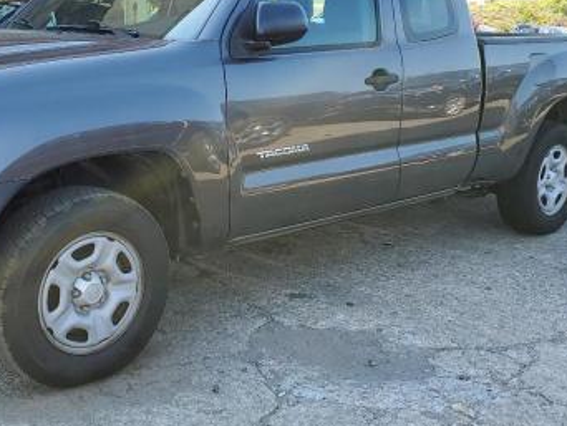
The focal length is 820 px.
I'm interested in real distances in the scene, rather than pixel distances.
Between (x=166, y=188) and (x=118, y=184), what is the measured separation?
0.68ft

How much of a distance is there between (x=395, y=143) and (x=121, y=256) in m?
1.71

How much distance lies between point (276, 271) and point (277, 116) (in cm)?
132

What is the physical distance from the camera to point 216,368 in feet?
11.2

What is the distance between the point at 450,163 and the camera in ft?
15.2

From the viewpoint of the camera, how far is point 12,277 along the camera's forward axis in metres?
2.79

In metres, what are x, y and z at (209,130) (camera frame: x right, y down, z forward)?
(-0.30, -0.34, 3.31)

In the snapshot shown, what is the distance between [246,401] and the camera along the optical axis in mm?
3158

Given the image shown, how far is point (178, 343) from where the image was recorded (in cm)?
364

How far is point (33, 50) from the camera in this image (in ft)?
10.2

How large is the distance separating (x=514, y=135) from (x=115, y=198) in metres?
2.84

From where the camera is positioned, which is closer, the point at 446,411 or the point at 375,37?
the point at 446,411

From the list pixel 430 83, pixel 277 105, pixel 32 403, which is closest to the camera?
pixel 32 403

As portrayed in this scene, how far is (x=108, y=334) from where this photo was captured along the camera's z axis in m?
3.14

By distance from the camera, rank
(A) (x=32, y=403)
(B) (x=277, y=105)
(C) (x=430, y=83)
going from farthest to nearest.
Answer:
(C) (x=430, y=83) → (B) (x=277, y=105) → (A) (x=32, y=403)

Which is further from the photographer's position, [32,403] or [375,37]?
[375,37]

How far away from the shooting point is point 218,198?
3412 millimetres

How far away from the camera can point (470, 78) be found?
182 inches

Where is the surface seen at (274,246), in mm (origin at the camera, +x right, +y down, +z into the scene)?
(-60, 204, 5097)

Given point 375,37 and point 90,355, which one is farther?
point 375,37

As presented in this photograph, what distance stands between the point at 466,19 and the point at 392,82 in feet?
2.86

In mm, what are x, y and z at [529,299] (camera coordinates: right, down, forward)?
(1271, 444, 4460)

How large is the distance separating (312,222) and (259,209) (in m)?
0.42
